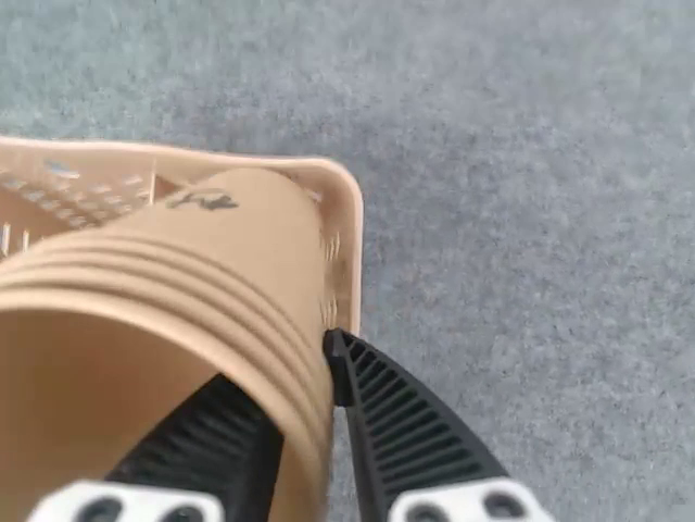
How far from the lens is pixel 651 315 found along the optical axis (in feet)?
1.149

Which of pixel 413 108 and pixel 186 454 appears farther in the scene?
pixel 413 108

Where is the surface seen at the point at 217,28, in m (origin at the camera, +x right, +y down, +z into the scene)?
(-0.096, -0.158, 0.335)

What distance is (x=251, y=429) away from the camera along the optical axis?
0.302 feet

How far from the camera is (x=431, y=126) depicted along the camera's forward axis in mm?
348

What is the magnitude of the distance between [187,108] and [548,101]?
0.847 ft

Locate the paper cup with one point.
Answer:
(164, 315)

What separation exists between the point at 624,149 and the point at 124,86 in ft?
1.168

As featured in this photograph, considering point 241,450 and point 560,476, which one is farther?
point 560,476

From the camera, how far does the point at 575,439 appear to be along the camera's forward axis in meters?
0.329

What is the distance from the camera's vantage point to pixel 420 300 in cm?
32.6

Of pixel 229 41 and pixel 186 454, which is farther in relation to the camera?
pixel 229 41

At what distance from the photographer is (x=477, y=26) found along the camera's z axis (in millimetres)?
367

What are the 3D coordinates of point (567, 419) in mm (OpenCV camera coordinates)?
(140, 106, 330)

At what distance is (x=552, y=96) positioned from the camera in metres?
0.367

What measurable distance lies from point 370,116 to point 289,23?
0.087 meters

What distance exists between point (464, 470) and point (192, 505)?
4.4cm

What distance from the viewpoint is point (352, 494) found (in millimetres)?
302
